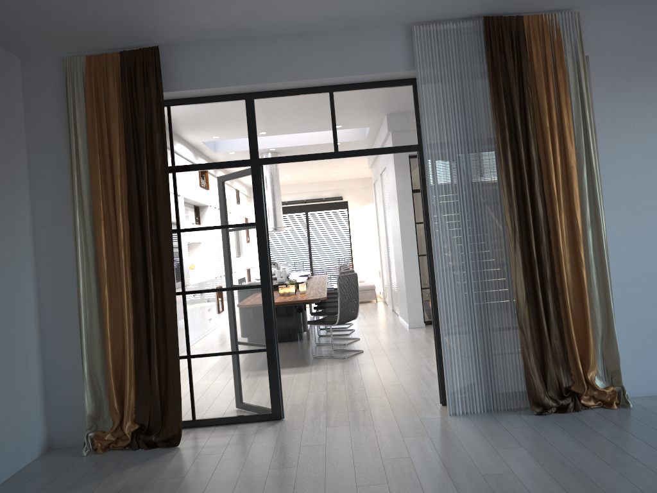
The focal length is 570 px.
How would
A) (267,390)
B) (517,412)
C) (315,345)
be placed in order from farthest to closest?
(315,345)
(267,390)
(517,412)

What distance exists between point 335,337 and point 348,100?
4.58m

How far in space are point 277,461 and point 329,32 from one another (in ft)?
10.5

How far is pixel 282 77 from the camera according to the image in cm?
450

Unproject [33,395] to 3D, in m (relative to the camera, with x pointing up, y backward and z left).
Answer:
(-1.23, -4.28, 2.22)

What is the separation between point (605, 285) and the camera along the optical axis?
4.32m

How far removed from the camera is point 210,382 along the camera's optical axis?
4657 mm

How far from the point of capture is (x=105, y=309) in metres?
4.31

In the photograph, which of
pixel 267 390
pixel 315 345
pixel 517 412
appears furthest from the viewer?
pixel 315 345

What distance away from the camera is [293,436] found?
13.8ft

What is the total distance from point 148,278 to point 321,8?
237cm

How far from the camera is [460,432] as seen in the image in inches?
157

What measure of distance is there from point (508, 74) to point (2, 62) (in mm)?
3819

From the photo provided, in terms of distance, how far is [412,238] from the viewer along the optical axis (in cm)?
886

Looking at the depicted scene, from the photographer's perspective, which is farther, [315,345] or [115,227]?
[315,345]

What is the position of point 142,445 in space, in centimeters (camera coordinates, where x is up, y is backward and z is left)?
(-158, -420, 137)

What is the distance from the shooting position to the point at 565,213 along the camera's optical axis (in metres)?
4.39

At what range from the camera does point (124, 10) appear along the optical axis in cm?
382

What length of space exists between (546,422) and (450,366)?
769mm

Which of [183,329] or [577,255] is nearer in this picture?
[577,255]

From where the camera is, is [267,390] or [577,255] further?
[267,390]

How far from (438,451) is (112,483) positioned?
82.1 inches

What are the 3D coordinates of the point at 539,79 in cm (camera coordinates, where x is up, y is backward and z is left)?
(118, -440, -163)
